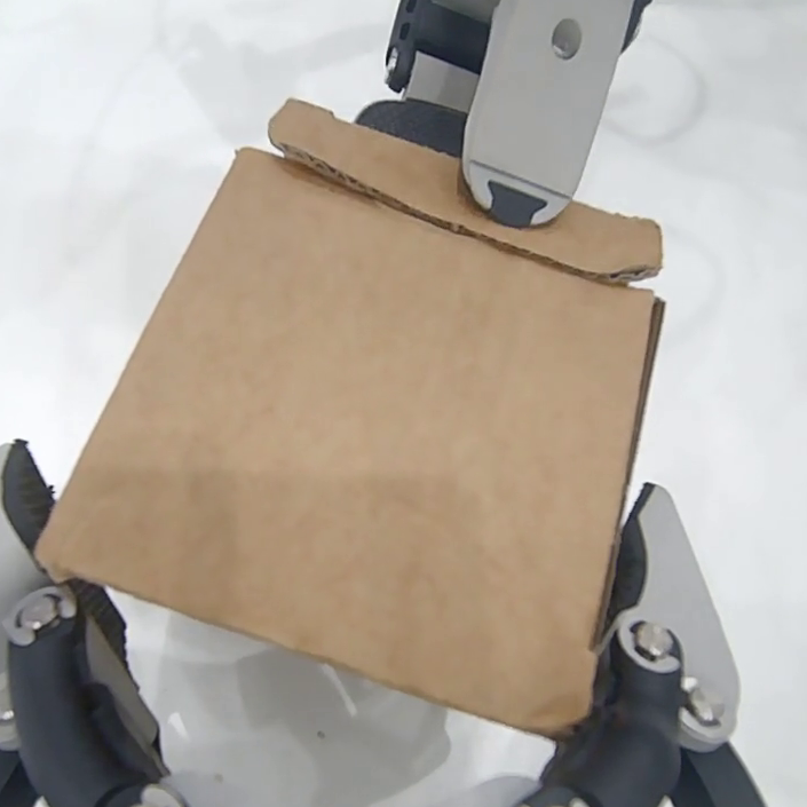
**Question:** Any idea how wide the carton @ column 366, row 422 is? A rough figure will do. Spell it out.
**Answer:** eighty-four millimetres

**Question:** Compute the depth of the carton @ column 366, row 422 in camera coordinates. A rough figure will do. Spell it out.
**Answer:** eighty-nine millimetres

